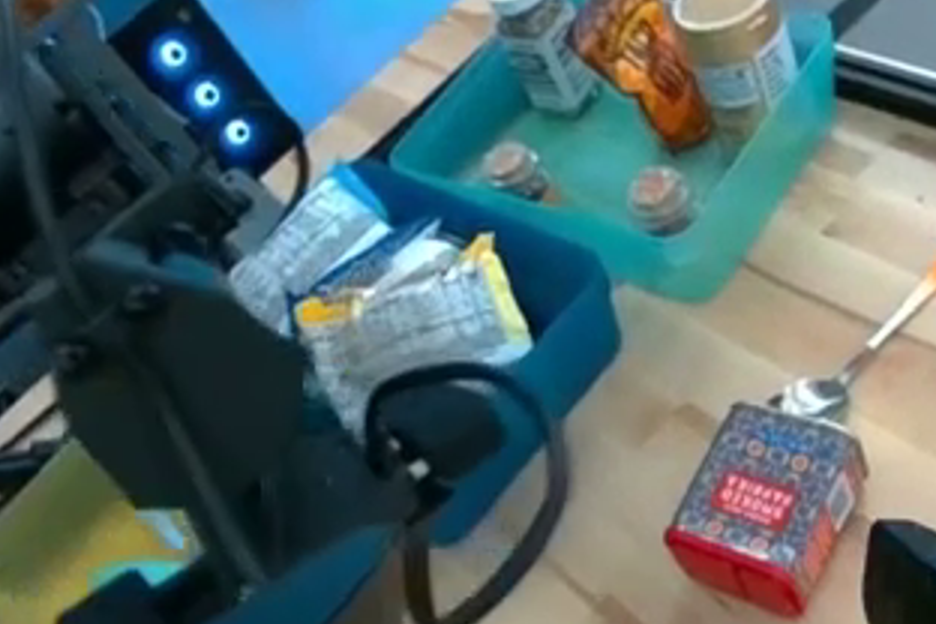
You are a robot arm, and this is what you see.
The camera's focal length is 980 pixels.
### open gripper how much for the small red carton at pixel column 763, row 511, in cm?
6.8 centimeters

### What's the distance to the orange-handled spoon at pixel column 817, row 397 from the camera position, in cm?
50.4 centimeters

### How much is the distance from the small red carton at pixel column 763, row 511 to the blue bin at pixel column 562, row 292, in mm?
201 millimeters

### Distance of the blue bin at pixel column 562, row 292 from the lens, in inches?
22.8 inches

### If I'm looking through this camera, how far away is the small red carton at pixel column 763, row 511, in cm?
44.2 centimeters

